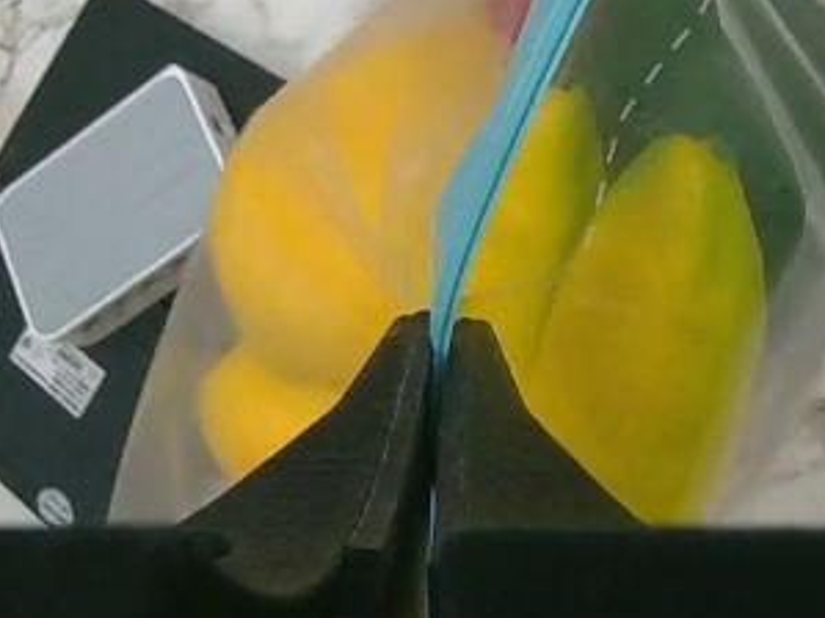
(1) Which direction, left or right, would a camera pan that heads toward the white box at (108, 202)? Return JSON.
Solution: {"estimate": "left"}
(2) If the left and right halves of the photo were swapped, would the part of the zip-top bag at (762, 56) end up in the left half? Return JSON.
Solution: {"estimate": "yes"}
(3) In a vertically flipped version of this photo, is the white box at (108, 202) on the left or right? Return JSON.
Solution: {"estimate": "left"}
